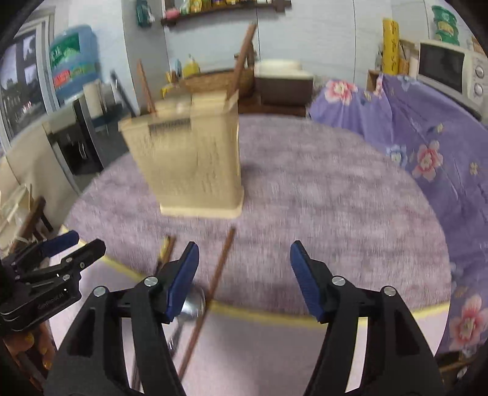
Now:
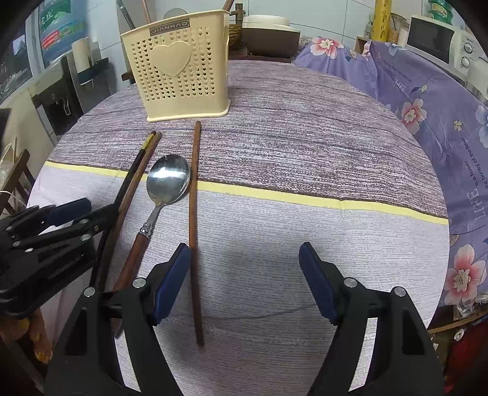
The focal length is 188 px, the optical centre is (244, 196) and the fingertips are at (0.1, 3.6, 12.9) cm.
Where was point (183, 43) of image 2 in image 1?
[186, 144]
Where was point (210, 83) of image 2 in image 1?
[221, 184]
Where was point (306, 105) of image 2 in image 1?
[322, 191]
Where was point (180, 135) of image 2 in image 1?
[195, 240]
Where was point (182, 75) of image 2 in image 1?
[190, 176]
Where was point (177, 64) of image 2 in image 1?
[184, 164]
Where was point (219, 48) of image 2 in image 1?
[227, 149]
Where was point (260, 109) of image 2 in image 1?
[274, 204]
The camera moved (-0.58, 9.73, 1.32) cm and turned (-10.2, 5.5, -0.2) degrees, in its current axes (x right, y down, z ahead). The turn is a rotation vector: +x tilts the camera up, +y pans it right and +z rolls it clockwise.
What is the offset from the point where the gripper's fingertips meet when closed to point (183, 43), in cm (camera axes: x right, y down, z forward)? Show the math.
Same point in image 1: (186, 144)
Lens distortion: too large to triangulate
Depth by eye ≈ 16.0 cm
Right of the camera ≈ -7.4 cm
Down from the camera ≈ -18.5 cm
Offset = (right, down, depth) − fingertips = (-7.4, -18.5, 16.0) − (0.1, 3.6, 12.9) = (-7.5, -22.1, 3.1) cm
Between the fingers? no
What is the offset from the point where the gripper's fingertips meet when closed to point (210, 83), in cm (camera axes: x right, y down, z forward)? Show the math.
Same point in image 1: (221, 184)
Lens distortion: too large to triangulate
Depth by eye ≈ 21.2 cm
Right of the camera ≈ -4.4 cm
Down from the camera ≈ -14.9 cm
Offset = (right, down, depth) − fingertips = (-4.4, -14.9, 21.2) − (0.1, 3.6, 12.9) = (-4.5, -18.5, 8.3) cm
Between the fingers? no
